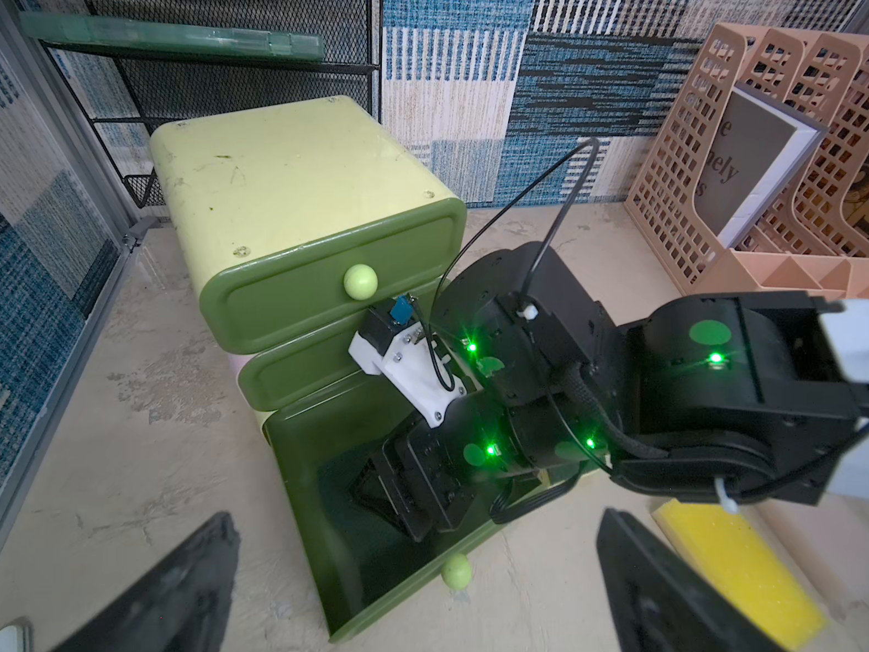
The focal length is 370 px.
What left-right and up-down translation of the end effector aligns it with the sponge at <715, 540>, leaving depth alone? Roughly is fine. Don't use digits.
ten inches to the right, nine inches down

Where does the drawer at <280, 295> sit, left or right, with respect to the gripper?
left

What distance along the pointing axis separates the jaws from the sponge at <715, 540>? Roughly is fine. Don't use digits.
six inches

fingertips to the drawer at <280, 295>, forward component along the tool axis only? Roughly is fine. Don't use digits.
seven inches

